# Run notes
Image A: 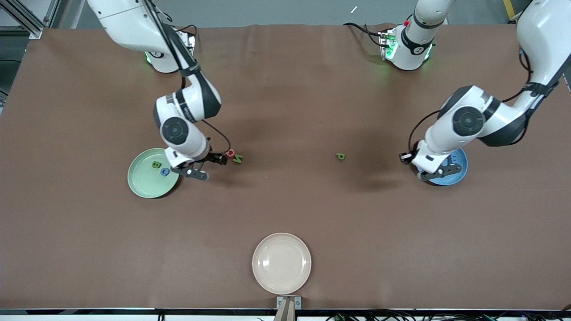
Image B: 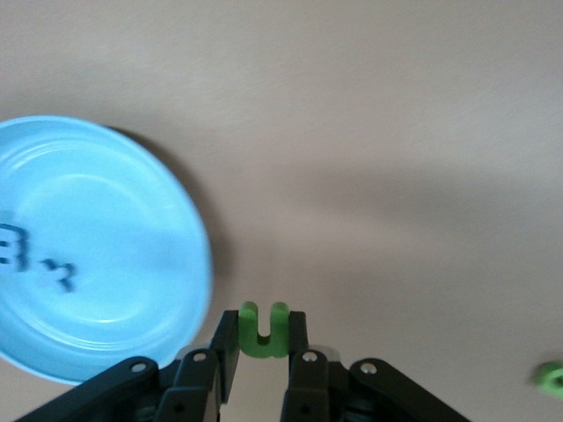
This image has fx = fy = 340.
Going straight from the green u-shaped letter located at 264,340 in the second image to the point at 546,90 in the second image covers 0.233 meters.
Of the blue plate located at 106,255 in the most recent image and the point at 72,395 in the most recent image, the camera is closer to the point at 72,395 in the most recent image.
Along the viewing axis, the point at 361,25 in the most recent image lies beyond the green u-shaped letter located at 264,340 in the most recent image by 0.062 meters.
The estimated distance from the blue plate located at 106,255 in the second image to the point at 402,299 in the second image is 0.225 meters.
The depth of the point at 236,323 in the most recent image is 0.150 meters.
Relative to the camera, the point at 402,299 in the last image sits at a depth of 0.255 meters.
